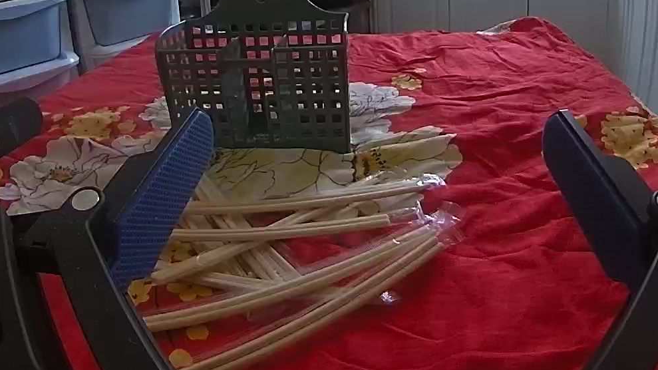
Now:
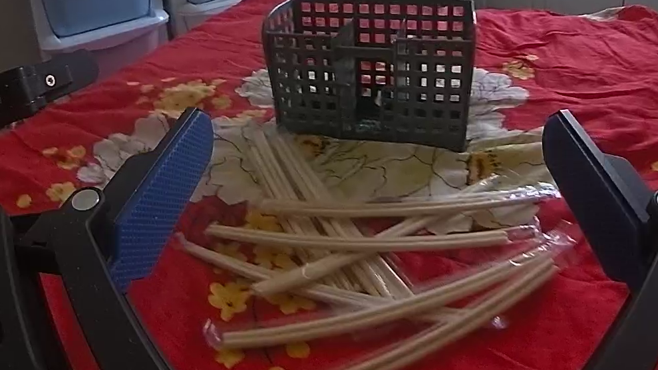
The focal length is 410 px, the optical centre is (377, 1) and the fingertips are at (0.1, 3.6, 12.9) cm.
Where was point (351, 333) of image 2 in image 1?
[245, 313]
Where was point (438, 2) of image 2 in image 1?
[316, 17]
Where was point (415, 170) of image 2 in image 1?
[303, 171]
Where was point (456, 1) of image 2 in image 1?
[332, 14]
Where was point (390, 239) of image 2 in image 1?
[279, 228]
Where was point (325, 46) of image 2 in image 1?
[215, 63]
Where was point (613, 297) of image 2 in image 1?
[506, 269]
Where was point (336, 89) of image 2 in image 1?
[226, 102]
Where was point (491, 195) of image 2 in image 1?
[376, 188]
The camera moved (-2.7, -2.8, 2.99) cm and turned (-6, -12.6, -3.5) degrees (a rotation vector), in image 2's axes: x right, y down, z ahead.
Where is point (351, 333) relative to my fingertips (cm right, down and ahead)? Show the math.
Match in image 1: (245, 313)
Lens distortion: too large to triangulate
Depth by eye ≈ 16.1 cm
Right of the camera ≈ -1.4 cm
Down from the camera ≈ 17.3 cm
Offset = (right, down, depth) − fingertips = (-1.4, 17.3, 16.1) − (0.1, 3.6, 12.9) = (-1.5, 13.7, 3.2) cm
Between the fingers? no
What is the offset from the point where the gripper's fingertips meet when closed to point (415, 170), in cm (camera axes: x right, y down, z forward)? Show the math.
Match in image 1: (303, 171)
Lens distortion: large, but it has little effect on this depth
Without the rotation = (303, 171) rotated by (6, 12.6, 3.5) degrees = (387, 118)
Disparity in y = 118 − 170 = -52 px
Pixels from centre = 118 − 1 = 117 px
Depth = (focal length × move down − pixels from centre × move ahead) ÷ disparity = (410 × (-2.8) − 117 × 2.99) ÷ (-52) = (-1148 − 349.83) ÷ (-52) = -1497.83 ÷ (-52) = 28.8 cm
Right of the camera ≈ 2.8 cm
Down from the camera ≈ 12.7 cm
Offset = (right, down, depth) − fingertips = (2.8, 12.7, 28.8) − (0.1, 3.6, 12.9) = (2.7, 9.1, 15.9) cm
Between the fingers? no
